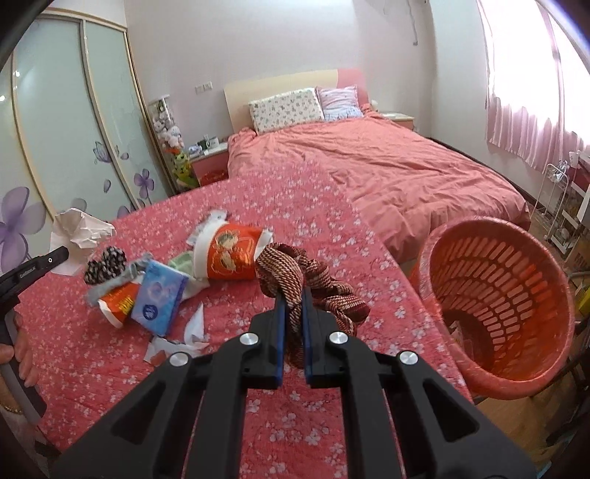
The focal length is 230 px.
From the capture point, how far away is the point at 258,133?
6.247 feet

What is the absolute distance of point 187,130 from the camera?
201.4cm

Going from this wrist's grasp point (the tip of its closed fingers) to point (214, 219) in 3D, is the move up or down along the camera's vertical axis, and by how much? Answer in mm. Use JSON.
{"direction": "up", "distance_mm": 71}

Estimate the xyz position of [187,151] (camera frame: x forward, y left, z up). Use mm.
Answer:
(2090, 1125, 948)

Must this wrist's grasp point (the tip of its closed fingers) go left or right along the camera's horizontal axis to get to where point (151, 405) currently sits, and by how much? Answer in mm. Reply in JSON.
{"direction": "left", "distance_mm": 44}

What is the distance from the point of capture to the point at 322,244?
0.915 feet

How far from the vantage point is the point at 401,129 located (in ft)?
5.008

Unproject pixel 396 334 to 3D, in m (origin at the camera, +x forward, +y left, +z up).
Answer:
(0.172, -0.089, -0.082)

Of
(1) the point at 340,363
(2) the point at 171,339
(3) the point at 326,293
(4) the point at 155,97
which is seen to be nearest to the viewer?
(1) the point at 340,363

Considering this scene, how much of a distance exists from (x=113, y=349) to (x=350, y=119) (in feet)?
7.372

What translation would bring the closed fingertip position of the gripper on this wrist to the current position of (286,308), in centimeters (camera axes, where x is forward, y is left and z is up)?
(-2.8, 0.4, 0.5)

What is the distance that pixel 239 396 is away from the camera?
5.1cm

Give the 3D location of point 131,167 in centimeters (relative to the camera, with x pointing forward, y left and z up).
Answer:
(150.5, 138.8, 62.9)

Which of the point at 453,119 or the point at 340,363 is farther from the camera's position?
the point at 453,119

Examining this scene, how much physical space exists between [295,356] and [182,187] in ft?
8.226

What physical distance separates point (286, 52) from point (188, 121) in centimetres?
124.9

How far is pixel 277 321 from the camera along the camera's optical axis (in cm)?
8.7

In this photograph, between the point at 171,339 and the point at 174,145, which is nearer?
the point at 171,339

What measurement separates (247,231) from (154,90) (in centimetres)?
250.4

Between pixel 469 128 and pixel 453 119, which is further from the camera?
pixel 453 119

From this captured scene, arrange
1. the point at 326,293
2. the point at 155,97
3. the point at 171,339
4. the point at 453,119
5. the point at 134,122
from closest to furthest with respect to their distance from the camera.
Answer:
the point at 326,293
the point at 171,339
the point at 134,122
the point at 155,97
the point at 453,119

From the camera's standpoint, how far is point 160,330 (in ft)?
0.631

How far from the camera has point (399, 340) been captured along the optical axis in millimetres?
167

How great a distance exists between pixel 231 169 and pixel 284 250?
1.530 metres

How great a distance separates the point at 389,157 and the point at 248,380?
4.243 feet

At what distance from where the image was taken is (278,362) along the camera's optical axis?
0.067 metres

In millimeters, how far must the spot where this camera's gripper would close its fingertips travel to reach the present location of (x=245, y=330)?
99
